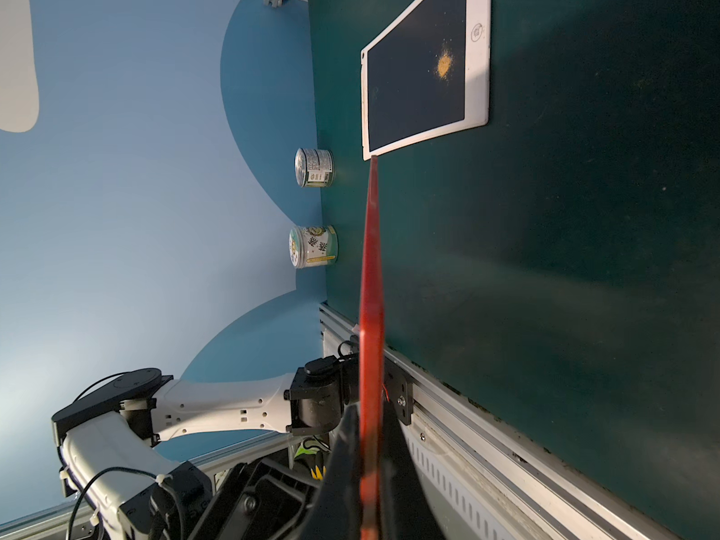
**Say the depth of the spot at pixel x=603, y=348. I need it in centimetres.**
around 20.9 centimetres

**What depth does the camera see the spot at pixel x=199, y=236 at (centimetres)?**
around 66.4 centimetres

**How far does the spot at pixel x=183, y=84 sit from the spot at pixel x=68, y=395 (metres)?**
around 0.619 metres

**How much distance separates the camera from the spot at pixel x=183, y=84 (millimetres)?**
around 615 millimetres

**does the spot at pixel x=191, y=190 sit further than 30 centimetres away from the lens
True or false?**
true

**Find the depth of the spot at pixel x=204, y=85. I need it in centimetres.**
around 63.0 centimetres

